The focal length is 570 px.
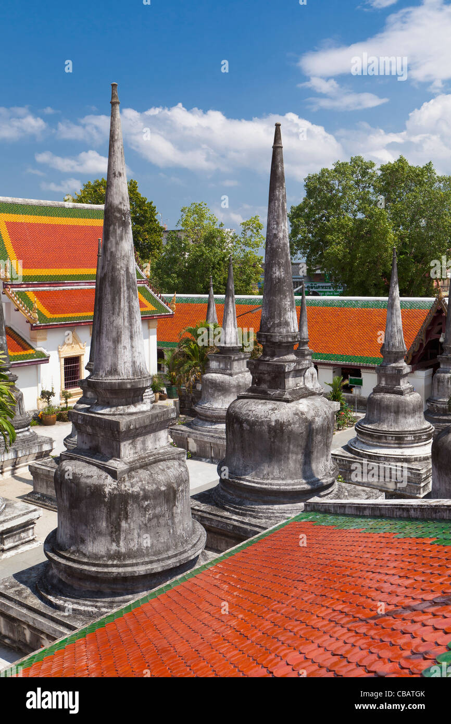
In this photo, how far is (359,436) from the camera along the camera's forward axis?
15.8 meters

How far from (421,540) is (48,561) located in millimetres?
4509

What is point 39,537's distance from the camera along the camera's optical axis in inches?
492

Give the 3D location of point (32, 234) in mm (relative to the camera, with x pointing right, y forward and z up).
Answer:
(-10498, 31250, 6956)

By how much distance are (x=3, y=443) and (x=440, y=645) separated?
49.3 feet

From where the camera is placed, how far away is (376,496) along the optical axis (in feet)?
31.3

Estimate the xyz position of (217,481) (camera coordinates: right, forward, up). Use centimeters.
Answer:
(-23, 1625, -338)

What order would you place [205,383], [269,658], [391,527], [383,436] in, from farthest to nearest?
[205,383]
[383,436]
[391,527]
[269,658]

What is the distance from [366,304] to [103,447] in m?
26.7

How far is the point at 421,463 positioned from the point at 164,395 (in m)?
18.4

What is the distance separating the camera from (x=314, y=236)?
1865 inches

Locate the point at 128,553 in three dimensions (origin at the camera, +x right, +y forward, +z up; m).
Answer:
(-1.06, 6.27, -2.09)

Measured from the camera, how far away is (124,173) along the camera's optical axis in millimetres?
6379

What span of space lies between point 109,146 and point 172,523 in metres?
4.28

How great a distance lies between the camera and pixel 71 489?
637 centimetres

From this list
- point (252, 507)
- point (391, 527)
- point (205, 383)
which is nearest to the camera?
point (391, 527)

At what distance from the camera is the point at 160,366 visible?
117ft

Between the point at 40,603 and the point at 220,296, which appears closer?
the point at 40,603

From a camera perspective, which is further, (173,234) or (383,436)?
(173,234)

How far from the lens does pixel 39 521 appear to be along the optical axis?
13.5 m

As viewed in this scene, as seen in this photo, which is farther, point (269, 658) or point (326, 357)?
point (326, 357)
